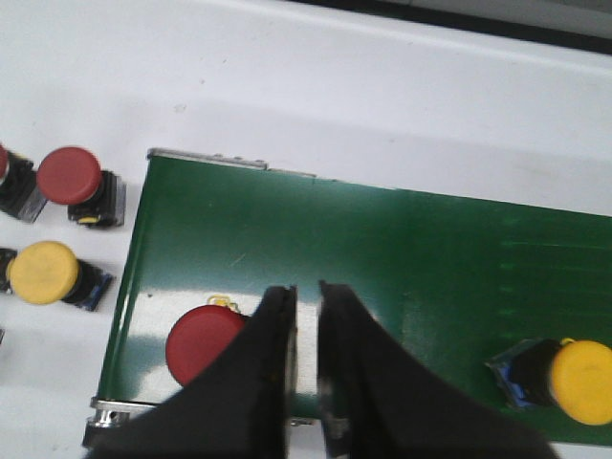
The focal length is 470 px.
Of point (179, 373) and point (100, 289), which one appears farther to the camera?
point (100, 289)

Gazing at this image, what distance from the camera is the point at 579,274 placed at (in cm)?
30.6

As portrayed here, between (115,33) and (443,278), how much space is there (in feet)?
1.08

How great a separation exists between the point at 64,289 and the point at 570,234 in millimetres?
319

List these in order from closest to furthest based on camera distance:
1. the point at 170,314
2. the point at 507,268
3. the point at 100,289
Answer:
1. the point at 170,314
2. the point at 507,268
3. the point at 100,289

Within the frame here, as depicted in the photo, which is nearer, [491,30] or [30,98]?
[30,98]

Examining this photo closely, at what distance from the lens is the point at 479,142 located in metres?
0.40

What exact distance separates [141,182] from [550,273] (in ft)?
0.98

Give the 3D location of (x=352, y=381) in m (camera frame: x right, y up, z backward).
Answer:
(0.008, -0.029, -0.079)

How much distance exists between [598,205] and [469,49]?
0.17 meters

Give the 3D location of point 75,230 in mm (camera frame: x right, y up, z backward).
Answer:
(-174, -17, -354)

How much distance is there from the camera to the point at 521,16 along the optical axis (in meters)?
0.41

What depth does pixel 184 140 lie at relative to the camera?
38.0 centimetres

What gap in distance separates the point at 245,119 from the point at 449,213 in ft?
0.60

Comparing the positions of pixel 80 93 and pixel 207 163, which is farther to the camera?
pixel 80 93

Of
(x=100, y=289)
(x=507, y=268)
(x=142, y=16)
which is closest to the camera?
(x=507, y=268)

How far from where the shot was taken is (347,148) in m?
0.39

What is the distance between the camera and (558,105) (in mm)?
415

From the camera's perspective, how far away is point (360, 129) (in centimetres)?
39.5

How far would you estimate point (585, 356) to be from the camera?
8.94 inches

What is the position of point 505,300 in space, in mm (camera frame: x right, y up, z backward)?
(126, -59, -299)

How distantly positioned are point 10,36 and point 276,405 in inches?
17.08

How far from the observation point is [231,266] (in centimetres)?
29.2
